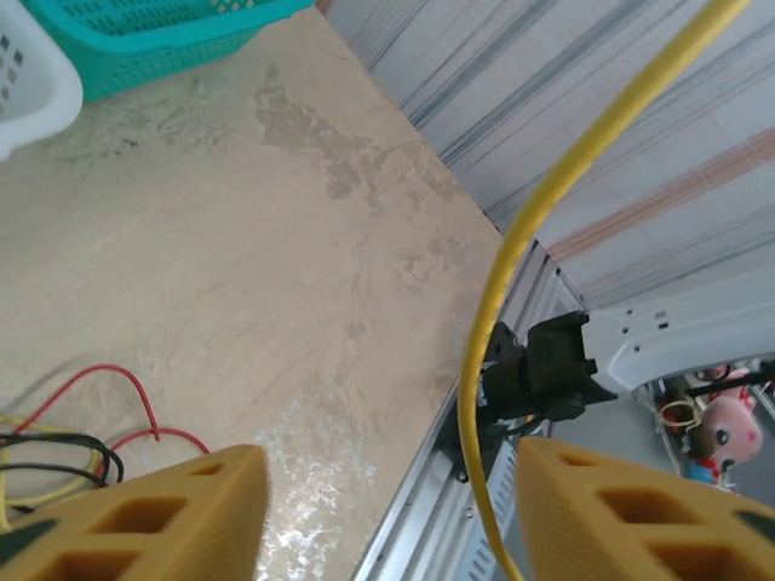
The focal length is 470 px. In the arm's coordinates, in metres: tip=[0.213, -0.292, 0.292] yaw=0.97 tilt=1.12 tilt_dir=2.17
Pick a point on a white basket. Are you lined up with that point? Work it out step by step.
White basket: pixel (41, 91)
Going straight down, the gripper lands at: (111, 528)
Offset right in the picture ≈ -0.114 m
Offset up in the picture ≈ 0.213 m
Picture right, in the arm's axes = (cos(yaw), sin(yaw)) = (cos(0.97), sin(0.97)) = (0.565, 0.825)
Picture up, in the arm's axes = (-sin(yaw), cos(yaw)) = (-0.825, 0.565)
Move = offset right × picture right + offset up × picture up = -0.114 × (0.565, 0.825) + 0.213 × (-0.825, 0.565) = (-0.240, 0.026) m
Goal = tip + move = (0.213, -0.292) + (-0.240, 0.026) = (-0.027, -0.266) m
Length of the move = √((-0.240)² + 0.026²) = 0.241 m
Lined up (within 0.02 m)? 0.241 ≥ 0.02, so no
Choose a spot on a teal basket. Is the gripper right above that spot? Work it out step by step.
Teal basket: pixel (122, 45)
Going straight down, the gripper lands at: (111, 528)
Offset right in the picture ≈ -0.088 m (as if seen from straight overhead; perspective puts the point's pixel right of the landing spot)
Offset up in the picture ≈ 0.263 m
Picture right, in the arm's axes = (cos(yaw), sin(yaw)) = (cos(0.97), sin(0.97)) = (0.565, 0.825)
Picture up, in the arm's axes = (-sin(yaw), cos(yaw)) = (-0.825, 0.565)
Move = offset right × picture right + offset up × picture up = -0.088 × (0.565, 0.825) + 0.263 × (-0.825, 0.565) = (-0.267, 0.076) m
Goal = tip + move = (0.213, -0.292) + (-0.267, 0.076) = (-0.054, -0.216) m
Length of the move = √((-0.267)² + 0.076²) = 0.278 m
Lined up (within 0.02 m)? 0.278 ≥ 0.02, so no
